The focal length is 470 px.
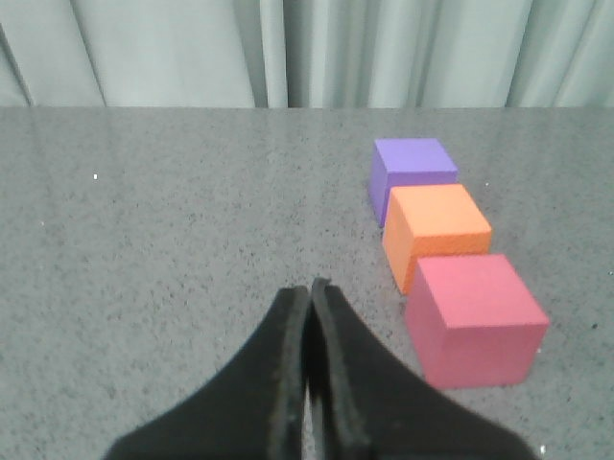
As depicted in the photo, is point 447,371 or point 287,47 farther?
point 287,47

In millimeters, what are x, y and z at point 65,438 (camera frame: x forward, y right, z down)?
(264, -135, 128)

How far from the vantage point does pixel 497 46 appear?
0.61 meters

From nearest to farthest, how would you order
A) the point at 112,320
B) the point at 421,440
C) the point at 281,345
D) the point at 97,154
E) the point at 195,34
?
the point at 421,440 < the point at 281,345 < the point at 112,320 < the point at 97,154 < the point at 195,34

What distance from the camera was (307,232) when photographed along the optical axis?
0.42 metres

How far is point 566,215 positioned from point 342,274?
23.5 centimetres

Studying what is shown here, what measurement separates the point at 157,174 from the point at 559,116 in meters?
0.52

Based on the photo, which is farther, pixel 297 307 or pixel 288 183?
pixel 288 183

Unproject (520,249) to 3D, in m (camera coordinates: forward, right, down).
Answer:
(0.407, 0.183, 0.035)

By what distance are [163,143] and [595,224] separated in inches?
18.00

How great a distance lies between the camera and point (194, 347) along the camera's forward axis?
31.6 cm

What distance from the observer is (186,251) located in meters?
0.40

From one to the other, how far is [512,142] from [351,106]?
0.23 metres

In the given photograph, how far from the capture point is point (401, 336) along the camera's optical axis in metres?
0.33

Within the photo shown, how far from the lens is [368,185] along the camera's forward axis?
1.539 ft

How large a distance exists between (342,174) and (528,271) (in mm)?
204

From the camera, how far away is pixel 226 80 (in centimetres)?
62.4

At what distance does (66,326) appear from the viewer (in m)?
0.33

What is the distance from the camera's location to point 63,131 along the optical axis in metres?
0.57

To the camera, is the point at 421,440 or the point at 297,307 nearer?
the point at 421,440

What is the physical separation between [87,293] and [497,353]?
28.6 cm

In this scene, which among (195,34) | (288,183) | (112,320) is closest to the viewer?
(112,320)

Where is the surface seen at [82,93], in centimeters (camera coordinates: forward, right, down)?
(61.9, -29.5, -15.1)
